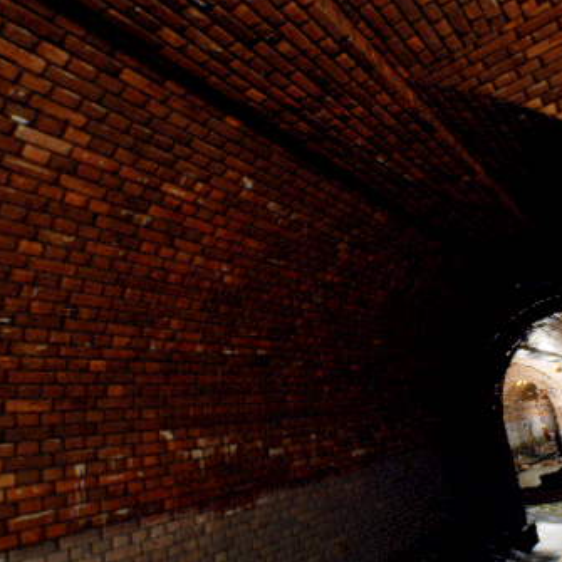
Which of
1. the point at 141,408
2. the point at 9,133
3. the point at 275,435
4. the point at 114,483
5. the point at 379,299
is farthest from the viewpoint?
the point at 379,299

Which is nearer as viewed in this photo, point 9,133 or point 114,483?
point 9,133

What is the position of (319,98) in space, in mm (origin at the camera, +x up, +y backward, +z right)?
(1112, -3579, 270)

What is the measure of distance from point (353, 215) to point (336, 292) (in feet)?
3.52

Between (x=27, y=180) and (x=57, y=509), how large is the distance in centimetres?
210

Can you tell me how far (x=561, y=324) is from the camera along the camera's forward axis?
14355 mm

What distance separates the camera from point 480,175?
4.83 metres

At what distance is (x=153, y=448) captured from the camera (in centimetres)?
437

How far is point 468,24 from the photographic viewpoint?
3.28 meters

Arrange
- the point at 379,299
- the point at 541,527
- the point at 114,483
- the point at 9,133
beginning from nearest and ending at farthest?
the point at 9,133 < the point at 114,483 < the point at 379,299 < the point at 541,527

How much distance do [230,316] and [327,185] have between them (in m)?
1.45

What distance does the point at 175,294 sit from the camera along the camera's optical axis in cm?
451

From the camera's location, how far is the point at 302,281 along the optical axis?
5541mm

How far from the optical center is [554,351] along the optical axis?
18365 mm

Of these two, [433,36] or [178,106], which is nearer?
[433,36]

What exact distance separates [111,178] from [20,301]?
0.96 metres

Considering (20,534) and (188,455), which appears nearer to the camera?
(20,534)

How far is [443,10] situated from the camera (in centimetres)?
317

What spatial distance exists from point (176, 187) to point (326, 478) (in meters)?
3.72

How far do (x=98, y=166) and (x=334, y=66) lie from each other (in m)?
1.56

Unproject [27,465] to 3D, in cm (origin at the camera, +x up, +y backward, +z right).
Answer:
(-123, -363, -162)

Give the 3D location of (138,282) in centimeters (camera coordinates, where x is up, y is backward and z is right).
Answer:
(-5, -424, -103)

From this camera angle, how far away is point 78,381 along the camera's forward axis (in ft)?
13.1
